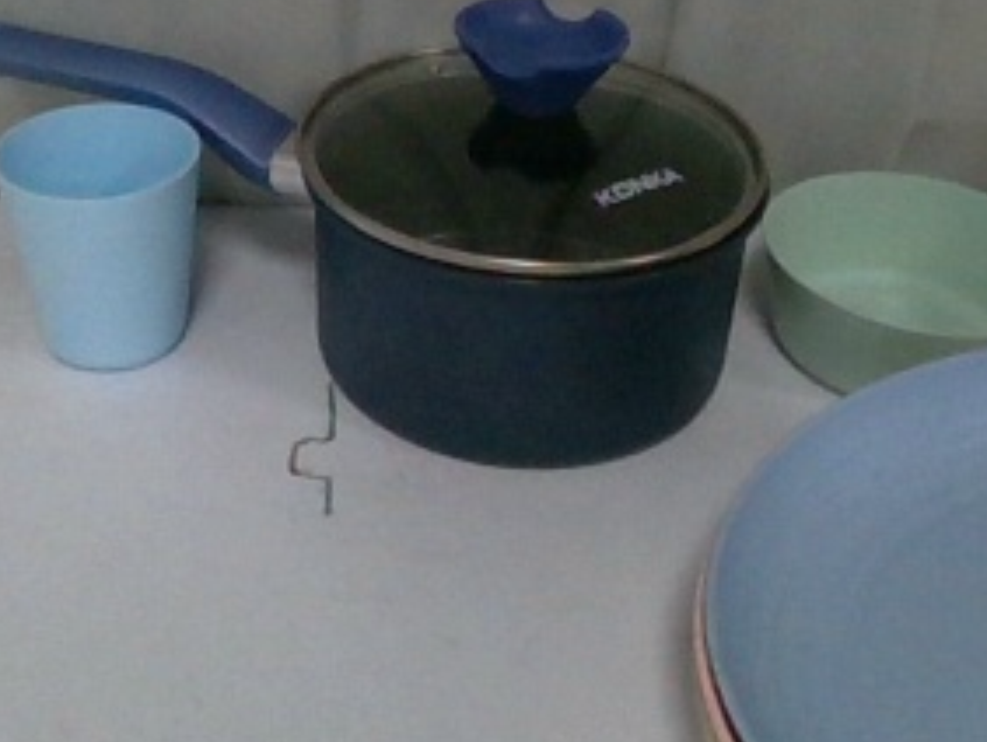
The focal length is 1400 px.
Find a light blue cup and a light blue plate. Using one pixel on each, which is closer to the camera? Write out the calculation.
Light blue cup: pixel (134, 306), depth ≈ 52.9 cm
Light blue plate: pixel (904, 561), depth ≈ 44.1 cm
Comparison: 44.1 < 52.9
Answer: light blue plate
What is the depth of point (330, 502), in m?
0.48
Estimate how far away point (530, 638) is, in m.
0.43
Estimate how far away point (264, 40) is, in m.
0.58
